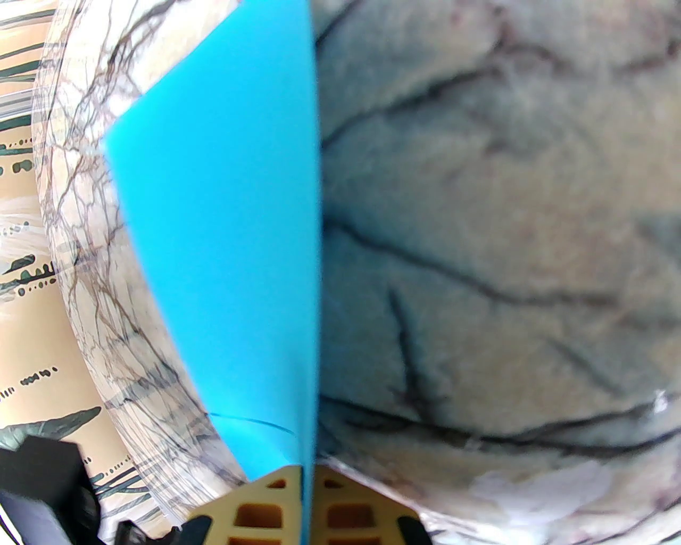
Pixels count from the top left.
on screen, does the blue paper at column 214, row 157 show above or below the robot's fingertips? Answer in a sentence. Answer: In the image, the blue paper at column 214, row 157 is above the robot's fingertips.
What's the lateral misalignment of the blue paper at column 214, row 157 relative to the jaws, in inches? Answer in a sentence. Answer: Lining my fingers up with the blue paper at column 214, row 157 takes a sideways move of 1 inch to the left.
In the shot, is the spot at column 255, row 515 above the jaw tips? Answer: No.
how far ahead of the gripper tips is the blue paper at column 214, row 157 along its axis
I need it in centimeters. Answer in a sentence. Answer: The forward distance from the fingertips along the approach axis to the blue paper at column 214, row 157 is 4 centimeters.
